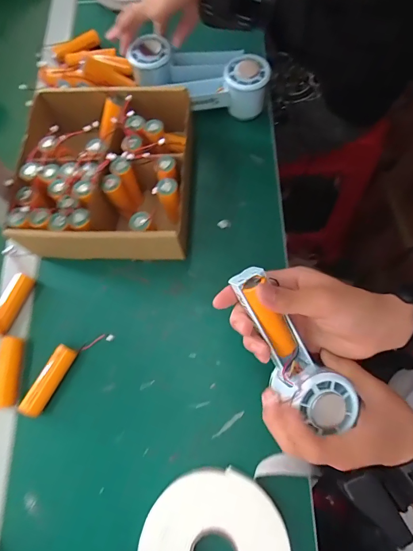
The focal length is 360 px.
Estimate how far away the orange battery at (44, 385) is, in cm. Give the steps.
Edges: (70, 348), (25, 416)
Actual size ~ 8.5 cm
Size in pixels = sqrt((70 - 25)**2 + (416 - 348)**2) = 82 px
Distance from the camera = focal length * actual size / size in pixels = 360 * 8.5 / 82 = 37.3 cm
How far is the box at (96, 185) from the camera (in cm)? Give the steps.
Edges: (15, 173), (191, 173)
Actual size ~ 20.4 cm
Size in pixels = 191 - 15 = 176 px
Distance from the camera = focal length * actual size / size in pixels = 360 * 20.4 / 176 = 41.7 cm
